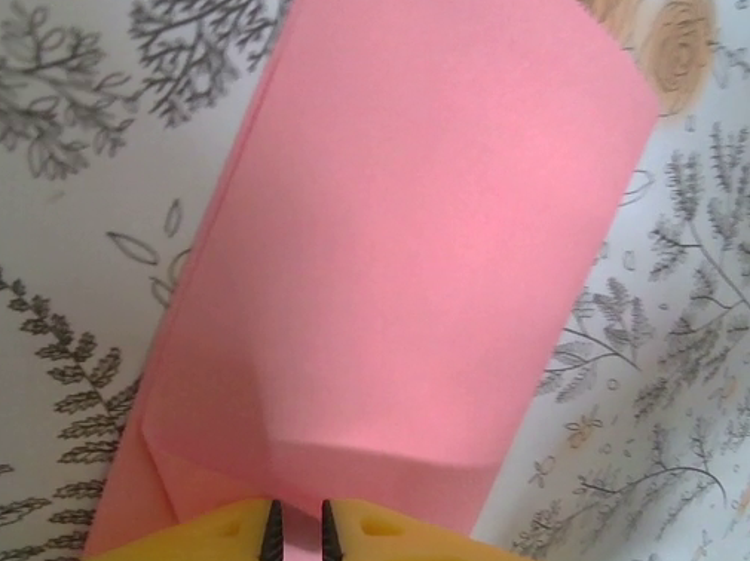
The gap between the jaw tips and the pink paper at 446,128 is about 71 millimetres.
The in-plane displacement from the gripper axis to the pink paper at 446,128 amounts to 25 millimetres right and 57 millimetres up.
